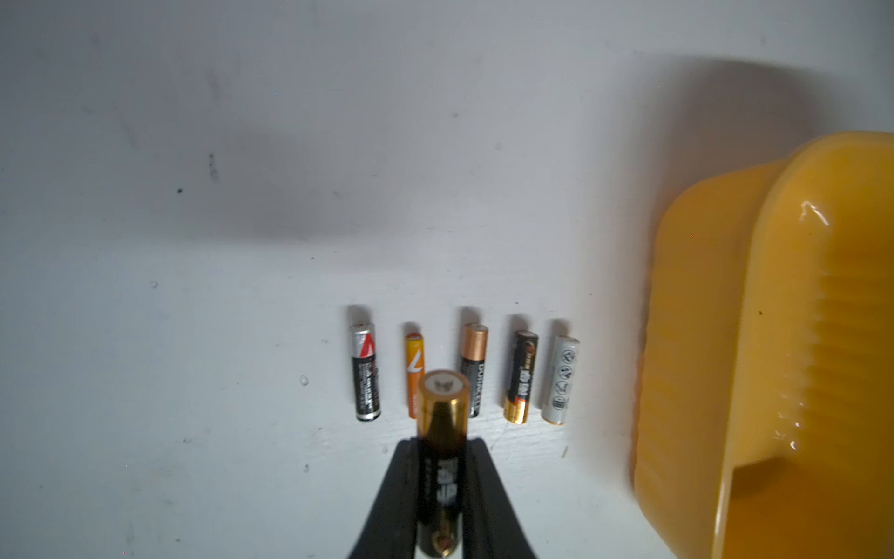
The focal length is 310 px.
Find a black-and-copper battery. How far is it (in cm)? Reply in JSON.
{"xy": [517, 404], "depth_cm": 18.0}
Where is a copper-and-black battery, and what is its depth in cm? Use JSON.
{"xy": [442, 416], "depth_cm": 7.8}
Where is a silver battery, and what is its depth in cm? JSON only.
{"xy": [563, 362], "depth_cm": 18.2}
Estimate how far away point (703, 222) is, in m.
0.16
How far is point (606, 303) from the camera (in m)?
0.20
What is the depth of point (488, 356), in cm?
18.7
